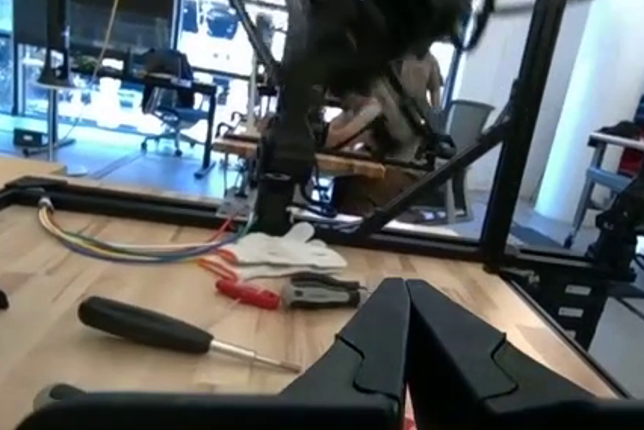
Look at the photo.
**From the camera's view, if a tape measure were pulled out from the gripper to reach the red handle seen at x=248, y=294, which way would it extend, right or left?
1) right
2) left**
2)

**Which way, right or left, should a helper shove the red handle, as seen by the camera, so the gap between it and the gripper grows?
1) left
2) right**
1)

